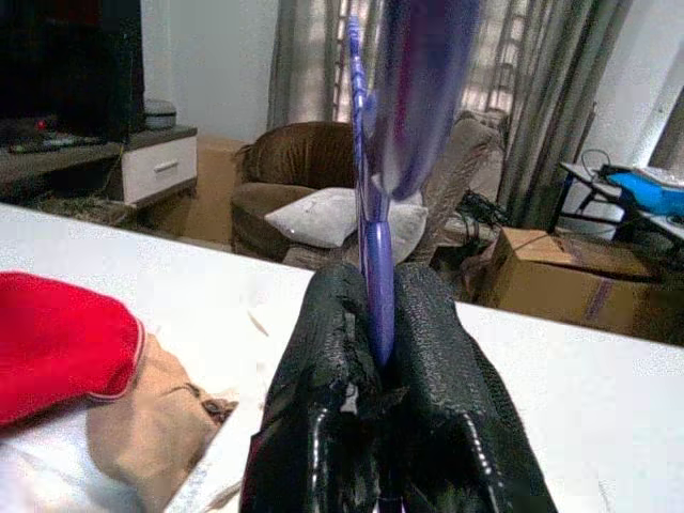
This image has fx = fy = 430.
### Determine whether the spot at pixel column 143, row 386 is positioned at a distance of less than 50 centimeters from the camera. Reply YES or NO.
YES

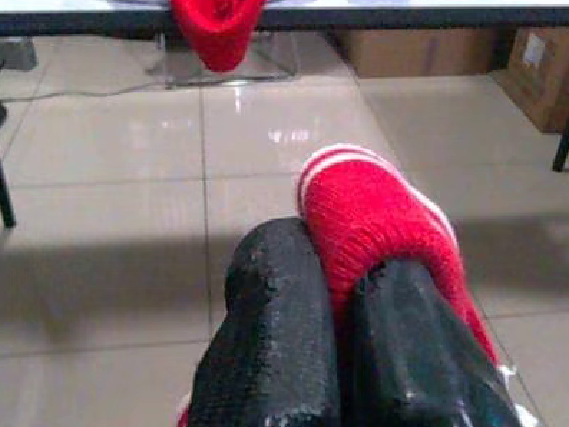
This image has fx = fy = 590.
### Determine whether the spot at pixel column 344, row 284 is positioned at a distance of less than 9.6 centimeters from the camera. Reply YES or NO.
YES

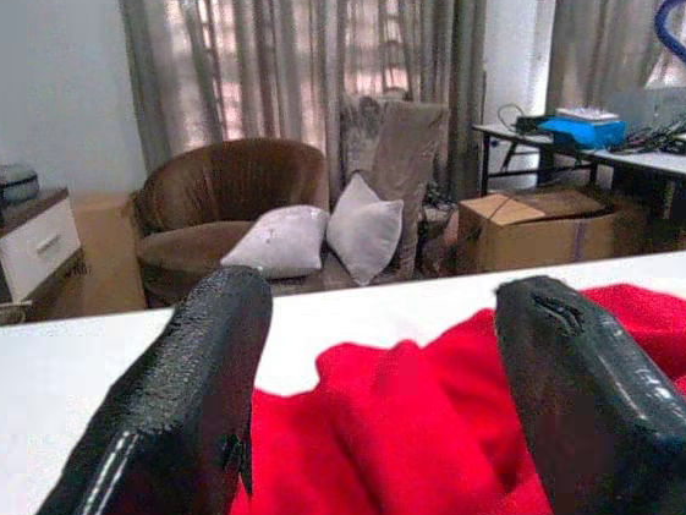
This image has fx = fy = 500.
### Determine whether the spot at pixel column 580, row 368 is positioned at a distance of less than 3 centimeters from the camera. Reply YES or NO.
NO

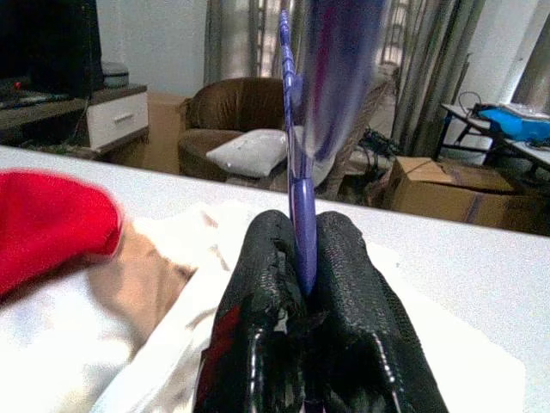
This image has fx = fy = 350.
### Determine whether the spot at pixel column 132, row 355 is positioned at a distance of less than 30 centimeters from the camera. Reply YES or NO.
YES

